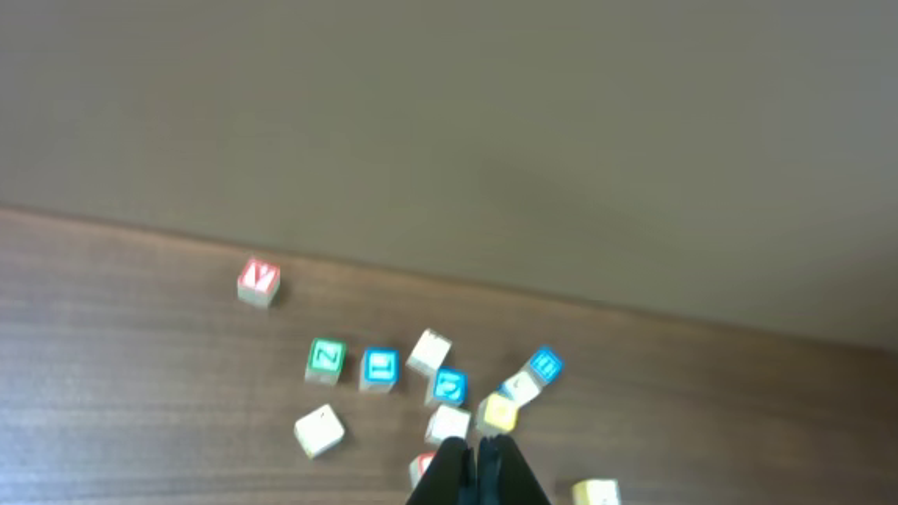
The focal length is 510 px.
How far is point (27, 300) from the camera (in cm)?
43.1
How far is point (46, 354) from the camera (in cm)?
41.6
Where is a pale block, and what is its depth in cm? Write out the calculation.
Pixel: (451, 419)
Opposite edges: (429, 421), (466, 432)
Apparent size = √((466 - 429)² + (432 - 421)²) = 39 px
True size ≈ 3.6 cm
Depth = focal length · true size / apparent size = 510 · 3.6 / 39 = 47.1 cm
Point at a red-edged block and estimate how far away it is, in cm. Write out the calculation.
Pixel: (258, 279)
Opposite edges: (248, 301), (268, 262)
Apparent size = √((268 - 248)² + (301 - 262)²) = 44 px
True size ≈ 4.2 cm
Depth = focal length · true size / apparent size = 510 · 4.2 / 44 = 48.7 cm
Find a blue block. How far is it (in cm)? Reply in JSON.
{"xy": [545, 365], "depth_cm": 53.7}
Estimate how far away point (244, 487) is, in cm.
41.4
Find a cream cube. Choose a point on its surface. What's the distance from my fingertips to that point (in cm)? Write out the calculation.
Where the fingertips would meet: pixel (477, 462), depth ≈ 9.5 cm
Cream cube: pixel (318, 430), depth ≈ 42.9 cm
Forward = object depth - fingertip depth = 42.9 - 9.5 = 33.4 cm
Right of the fingertips ≈ -13.8 cm
Down from the fingertips ≈ 9.2 cm
Distance = √(forward² + right² + down²) = √(33.4² + (-13.8)² + 9.2²) = 37.3 cm
